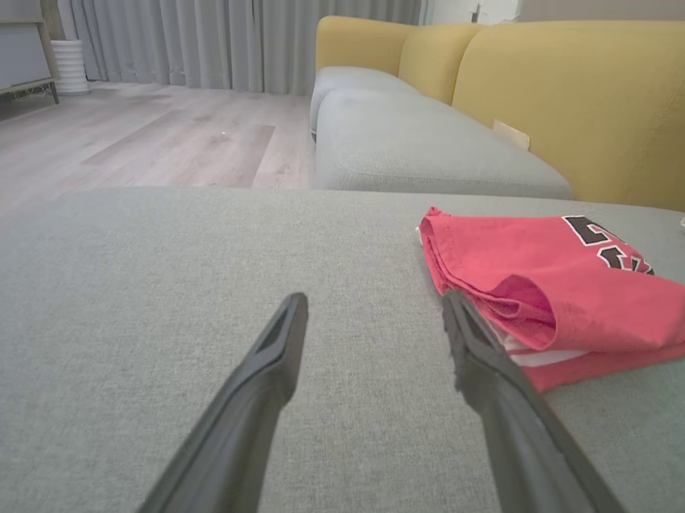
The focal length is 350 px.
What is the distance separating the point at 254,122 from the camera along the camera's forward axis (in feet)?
8.057

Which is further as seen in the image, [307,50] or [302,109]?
[307,50]

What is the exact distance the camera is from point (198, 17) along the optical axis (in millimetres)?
3240

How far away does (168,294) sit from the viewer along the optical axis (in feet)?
0.894

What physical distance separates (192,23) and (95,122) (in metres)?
1.733

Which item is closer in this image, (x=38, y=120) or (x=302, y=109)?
(x=38, y=120)

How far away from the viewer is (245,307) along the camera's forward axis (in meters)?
0.264

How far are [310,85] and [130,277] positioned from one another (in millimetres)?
3732

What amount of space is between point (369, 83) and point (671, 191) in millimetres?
1518

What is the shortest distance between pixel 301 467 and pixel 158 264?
0.696 ft

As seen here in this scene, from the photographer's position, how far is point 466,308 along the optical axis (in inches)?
3.58

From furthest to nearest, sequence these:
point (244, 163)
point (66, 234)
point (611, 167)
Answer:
point (244, 163) → point (611, 167) → point (66, 234)

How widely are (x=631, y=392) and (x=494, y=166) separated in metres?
0.616

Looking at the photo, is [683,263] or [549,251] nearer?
[549,251]

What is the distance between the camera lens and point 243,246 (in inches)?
13.10

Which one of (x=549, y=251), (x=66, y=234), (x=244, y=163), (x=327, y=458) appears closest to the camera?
(x=327, y=458)

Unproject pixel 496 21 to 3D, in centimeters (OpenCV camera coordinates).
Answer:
(82.9, -127.4, 182.8)

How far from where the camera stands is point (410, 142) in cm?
78.6

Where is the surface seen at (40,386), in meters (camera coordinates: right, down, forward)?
(-0.175, 0.076, 0.207)

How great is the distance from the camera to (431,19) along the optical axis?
2926 millimetres

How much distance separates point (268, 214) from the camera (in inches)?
15.60

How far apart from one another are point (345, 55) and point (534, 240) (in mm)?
2817

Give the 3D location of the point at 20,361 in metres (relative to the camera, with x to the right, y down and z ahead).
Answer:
(-0.199, 0.065, 0.221)
